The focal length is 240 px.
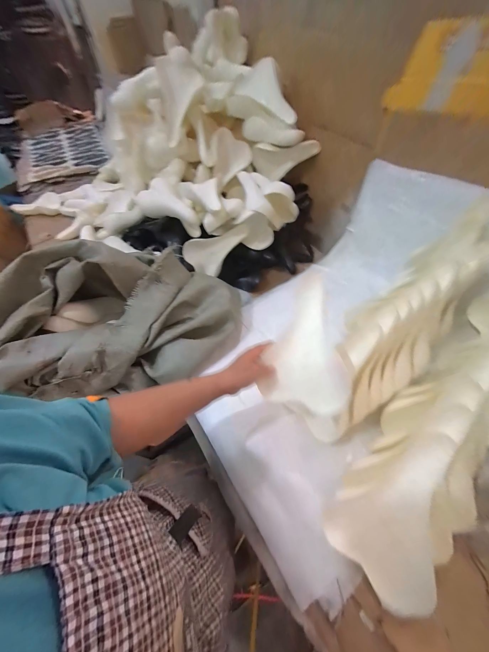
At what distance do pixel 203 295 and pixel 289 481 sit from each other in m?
0.492

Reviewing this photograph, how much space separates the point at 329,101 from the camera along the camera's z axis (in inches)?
45.82

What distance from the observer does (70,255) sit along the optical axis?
2.177 feet

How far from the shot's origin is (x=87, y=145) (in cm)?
176.5

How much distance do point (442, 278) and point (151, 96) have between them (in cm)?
120.9

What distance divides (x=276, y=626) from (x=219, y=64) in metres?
2.306

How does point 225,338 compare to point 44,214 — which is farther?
point 44,214

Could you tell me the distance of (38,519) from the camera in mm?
159

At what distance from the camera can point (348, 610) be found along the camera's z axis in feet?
1.243

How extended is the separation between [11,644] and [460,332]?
3.303 ft

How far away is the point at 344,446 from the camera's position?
1.623 feet

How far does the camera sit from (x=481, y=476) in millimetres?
464

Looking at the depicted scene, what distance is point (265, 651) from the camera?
81.3 centimetres

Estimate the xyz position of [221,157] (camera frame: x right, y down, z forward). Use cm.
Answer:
(-10.4, -77.3, 108.9)

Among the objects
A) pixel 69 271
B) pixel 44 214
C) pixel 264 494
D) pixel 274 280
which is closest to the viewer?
pixel 264 494

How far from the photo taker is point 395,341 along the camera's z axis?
50.4 centimetres

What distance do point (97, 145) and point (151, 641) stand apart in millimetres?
2334

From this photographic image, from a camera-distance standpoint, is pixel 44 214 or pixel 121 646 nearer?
pixel 121 646

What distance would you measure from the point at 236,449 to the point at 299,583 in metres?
0.237

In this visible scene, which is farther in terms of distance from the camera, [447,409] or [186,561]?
[447,409]

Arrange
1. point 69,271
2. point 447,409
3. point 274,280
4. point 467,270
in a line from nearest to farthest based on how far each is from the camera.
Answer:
point 447,409 < point 467,270 < point 69,271 < point 274,280

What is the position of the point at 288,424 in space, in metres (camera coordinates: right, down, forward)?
(0.100, 0.222, 0.539)

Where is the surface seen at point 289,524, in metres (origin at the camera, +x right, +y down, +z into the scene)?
(0.086, 0.381, 0.457)
